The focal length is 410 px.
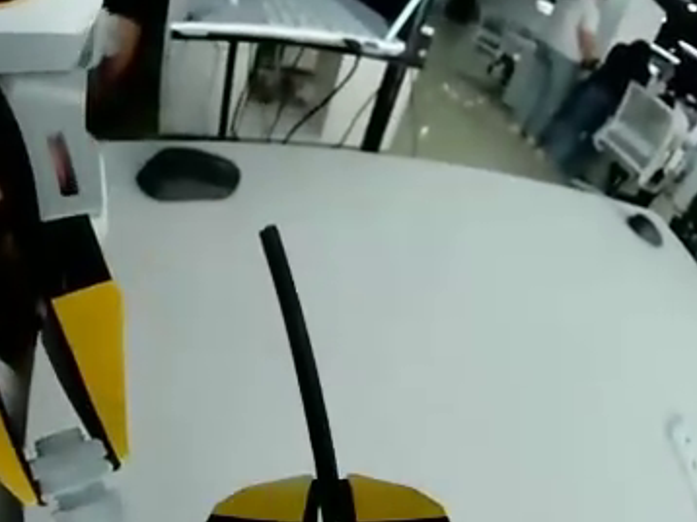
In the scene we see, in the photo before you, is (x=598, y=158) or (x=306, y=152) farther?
(x=598, y=158)

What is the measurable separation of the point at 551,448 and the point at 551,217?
39.3 cm

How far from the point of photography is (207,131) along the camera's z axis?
5.462ft

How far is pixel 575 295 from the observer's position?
1.465 feet

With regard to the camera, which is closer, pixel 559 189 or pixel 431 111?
pixel 559 189

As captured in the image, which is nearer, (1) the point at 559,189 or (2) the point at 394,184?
(2) the point at 394,184

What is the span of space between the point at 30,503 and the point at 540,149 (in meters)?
3.618

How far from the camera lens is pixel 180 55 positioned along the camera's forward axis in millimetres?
1368

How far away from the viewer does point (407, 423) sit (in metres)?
0.267

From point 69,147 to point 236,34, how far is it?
0.337 metres

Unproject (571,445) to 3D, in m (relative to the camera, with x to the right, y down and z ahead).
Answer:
(0.194, 0.153, 0.289)

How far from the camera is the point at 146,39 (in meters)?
1.394

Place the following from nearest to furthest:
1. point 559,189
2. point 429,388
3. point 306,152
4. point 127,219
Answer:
1. point 429,388
2. point 127,219
3. point 306,152
4. point 559,189

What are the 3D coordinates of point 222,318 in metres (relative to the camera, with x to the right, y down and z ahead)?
(-0.090, 0.041, 0.284)

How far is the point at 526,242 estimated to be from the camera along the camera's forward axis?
0.493 m

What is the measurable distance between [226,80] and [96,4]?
1468mm

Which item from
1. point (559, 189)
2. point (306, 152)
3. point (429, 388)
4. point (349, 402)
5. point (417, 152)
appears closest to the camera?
point (349, 402)

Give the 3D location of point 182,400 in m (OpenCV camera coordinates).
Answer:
(-0.103, 0.087, 0.231)

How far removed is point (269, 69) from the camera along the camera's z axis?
2282mm

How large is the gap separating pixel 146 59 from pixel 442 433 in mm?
1800

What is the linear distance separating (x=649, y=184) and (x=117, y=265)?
3.124m

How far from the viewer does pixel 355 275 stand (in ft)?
1.169

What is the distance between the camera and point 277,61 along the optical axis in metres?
2.263
